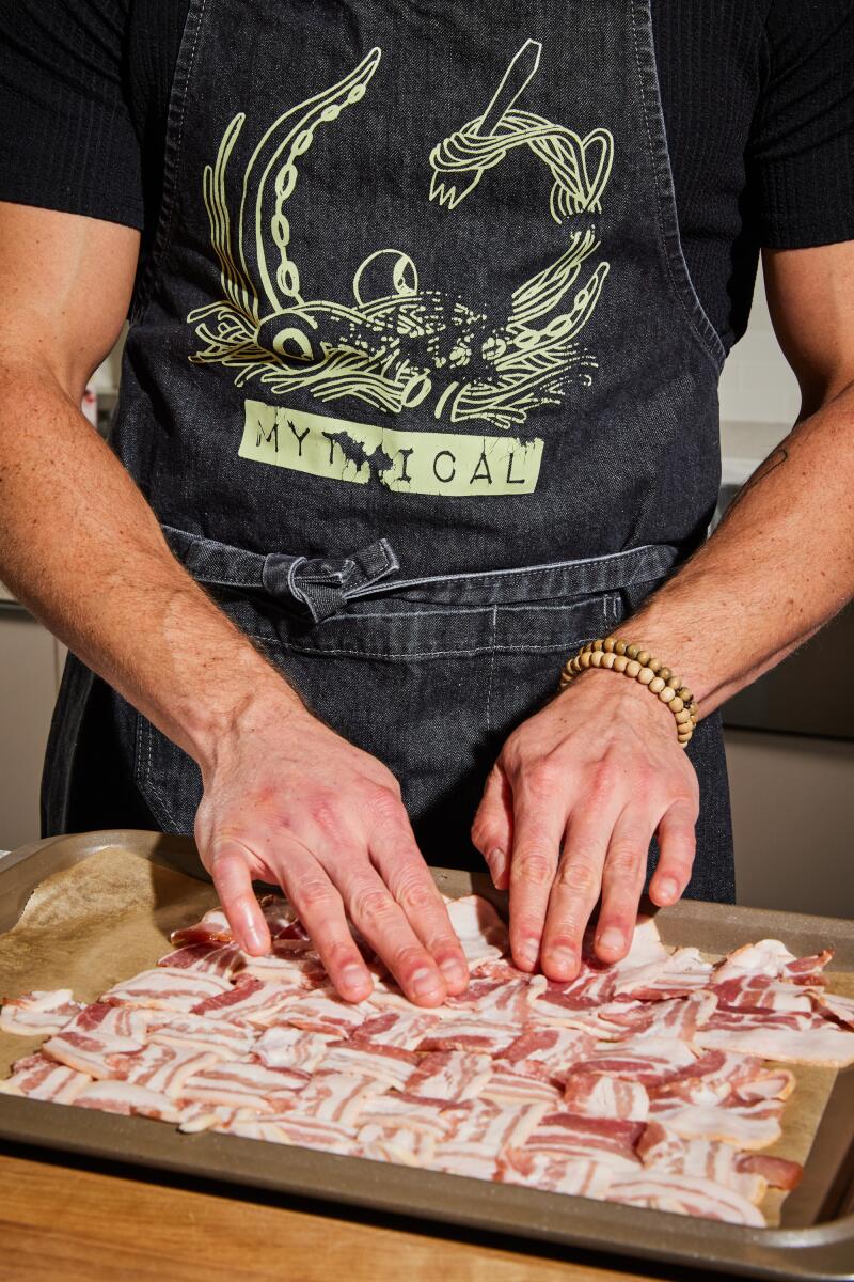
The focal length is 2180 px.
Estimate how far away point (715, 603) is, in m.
1.200
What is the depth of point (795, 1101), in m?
1.021
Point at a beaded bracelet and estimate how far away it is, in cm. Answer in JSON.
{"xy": [641, 673], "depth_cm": 115.2}
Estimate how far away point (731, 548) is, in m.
1.229
